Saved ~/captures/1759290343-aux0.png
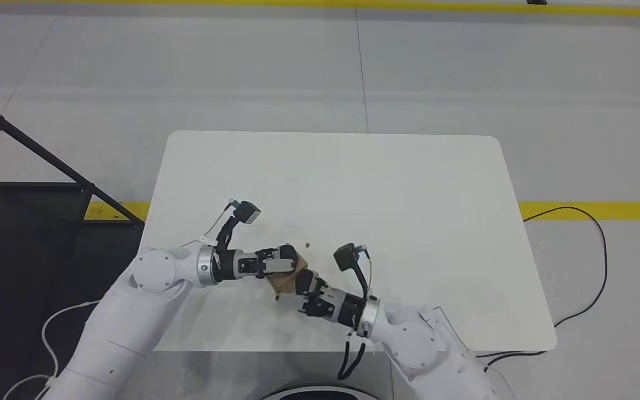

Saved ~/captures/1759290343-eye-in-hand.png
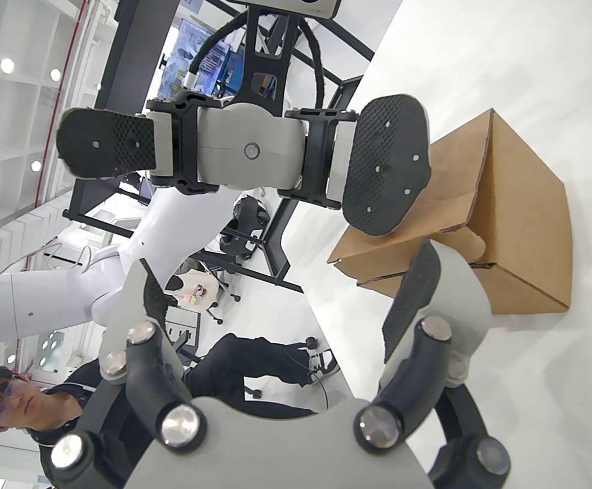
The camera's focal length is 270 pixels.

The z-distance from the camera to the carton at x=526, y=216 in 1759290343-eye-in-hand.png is 12.3 centimeters.
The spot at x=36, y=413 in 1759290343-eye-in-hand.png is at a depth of 73.0 centimeters.
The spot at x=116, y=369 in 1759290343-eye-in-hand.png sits 7.4 centimeters from the camera.
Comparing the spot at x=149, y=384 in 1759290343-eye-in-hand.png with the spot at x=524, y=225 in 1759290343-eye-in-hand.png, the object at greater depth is the spot at x=524, y=225 in 1759290343-eye-in-hand.png.
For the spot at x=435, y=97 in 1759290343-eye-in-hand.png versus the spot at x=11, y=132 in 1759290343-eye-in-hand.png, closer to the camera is the spot at x=435, y=97 in 1759290343-eye-in-hand.png.
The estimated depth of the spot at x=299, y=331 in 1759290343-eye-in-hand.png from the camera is 134.6 centimeters.
